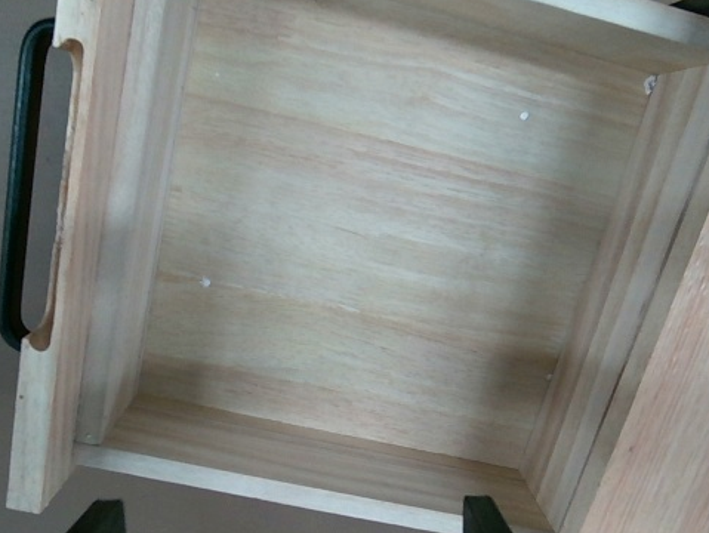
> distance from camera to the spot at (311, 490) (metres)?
0.305
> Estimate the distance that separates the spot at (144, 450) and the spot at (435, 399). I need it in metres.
0.186
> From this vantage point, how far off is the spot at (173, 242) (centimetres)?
34.1
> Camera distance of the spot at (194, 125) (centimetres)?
32.8
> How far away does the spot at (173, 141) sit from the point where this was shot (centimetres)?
32.2
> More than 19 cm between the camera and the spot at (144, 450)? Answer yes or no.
Yes
